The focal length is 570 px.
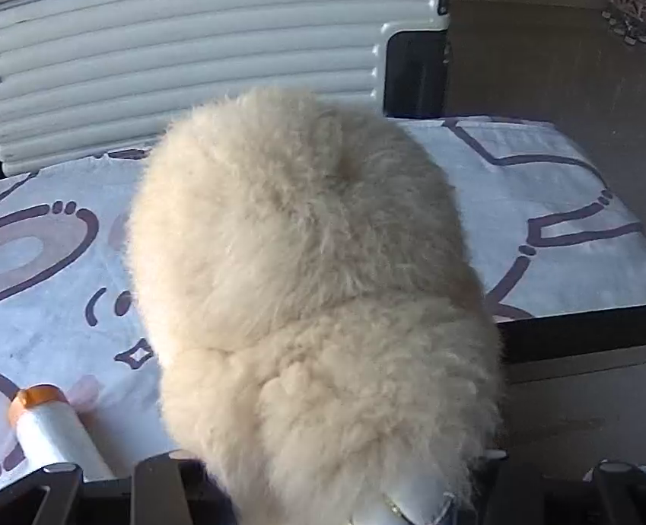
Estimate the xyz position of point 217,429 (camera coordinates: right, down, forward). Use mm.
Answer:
(-19, 29, 96)

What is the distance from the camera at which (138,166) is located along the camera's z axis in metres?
0.530

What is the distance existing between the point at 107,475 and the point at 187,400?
239mm

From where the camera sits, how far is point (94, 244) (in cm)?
46.7

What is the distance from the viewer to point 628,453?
0.316 meters

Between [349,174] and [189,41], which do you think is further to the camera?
[189,41]

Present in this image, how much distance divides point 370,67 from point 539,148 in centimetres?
19.0

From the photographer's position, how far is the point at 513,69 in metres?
1.067

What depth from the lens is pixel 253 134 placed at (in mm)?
108

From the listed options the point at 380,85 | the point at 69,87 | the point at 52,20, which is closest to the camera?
the point at 52,20

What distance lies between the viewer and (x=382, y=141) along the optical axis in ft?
0.380

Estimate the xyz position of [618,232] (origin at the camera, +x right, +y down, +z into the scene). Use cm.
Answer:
(26.6, -3.1, 46.6)

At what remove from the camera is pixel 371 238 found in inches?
4.08

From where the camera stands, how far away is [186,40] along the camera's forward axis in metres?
0.491

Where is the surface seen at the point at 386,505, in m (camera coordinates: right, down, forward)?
(0.011, 0.041, 0.090)

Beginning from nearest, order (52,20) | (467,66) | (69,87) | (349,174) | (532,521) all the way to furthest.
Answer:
(532,521), (349,174), (52,20), (69,87), (467,66)

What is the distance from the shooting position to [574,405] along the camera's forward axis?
0.342 metres

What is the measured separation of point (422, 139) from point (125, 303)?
32.0cm

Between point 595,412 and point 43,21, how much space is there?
1.815 feet

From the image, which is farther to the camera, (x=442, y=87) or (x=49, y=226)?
(x=442, y=87)

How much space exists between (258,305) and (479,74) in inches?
41.89

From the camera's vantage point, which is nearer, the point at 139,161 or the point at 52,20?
the point at 52,20
